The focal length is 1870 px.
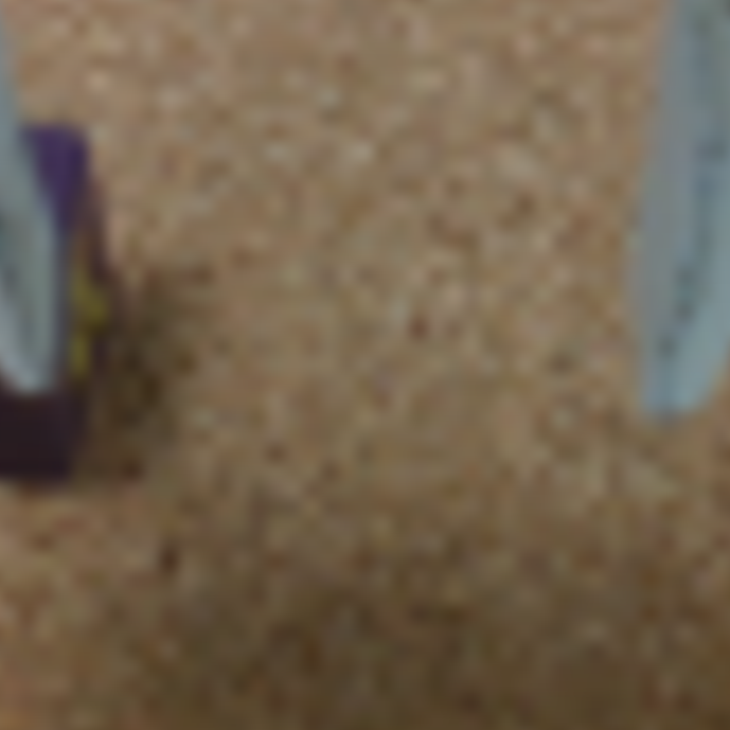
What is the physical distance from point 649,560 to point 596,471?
15 millimetres

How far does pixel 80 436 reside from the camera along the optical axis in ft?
0.833

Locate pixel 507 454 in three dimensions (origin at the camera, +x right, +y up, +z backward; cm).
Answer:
(2.0, -1.2, -25.7)

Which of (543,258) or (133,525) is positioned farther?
(543,258)

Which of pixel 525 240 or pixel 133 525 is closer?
pixel 133 525

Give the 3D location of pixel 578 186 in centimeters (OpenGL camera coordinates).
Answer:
(3.3, 2.7, -28.6)

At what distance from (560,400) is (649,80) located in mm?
66

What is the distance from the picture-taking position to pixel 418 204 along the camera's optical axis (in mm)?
283

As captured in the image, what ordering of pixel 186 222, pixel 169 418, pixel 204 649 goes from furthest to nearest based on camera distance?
1. pixel 186 222
2. pixel 169 418
3. pixel 204 649

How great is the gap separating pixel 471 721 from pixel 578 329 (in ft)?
0.209

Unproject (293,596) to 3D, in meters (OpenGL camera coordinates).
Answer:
(-0.009, -0.030, -0.243)

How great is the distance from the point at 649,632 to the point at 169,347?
79 mm

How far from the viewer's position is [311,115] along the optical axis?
0.963 feet

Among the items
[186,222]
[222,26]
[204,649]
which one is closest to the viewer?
[204,649]

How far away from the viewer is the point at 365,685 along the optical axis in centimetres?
23.6

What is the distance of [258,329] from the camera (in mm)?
269

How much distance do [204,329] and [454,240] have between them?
0.040 m

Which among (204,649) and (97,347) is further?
(97,347)

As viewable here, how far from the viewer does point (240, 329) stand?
0.881ft

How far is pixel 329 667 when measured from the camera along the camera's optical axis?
0.237m

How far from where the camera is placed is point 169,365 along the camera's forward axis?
265 mm

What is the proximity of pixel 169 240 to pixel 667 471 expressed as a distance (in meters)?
0.081

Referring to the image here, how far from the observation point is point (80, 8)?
1.007 ft
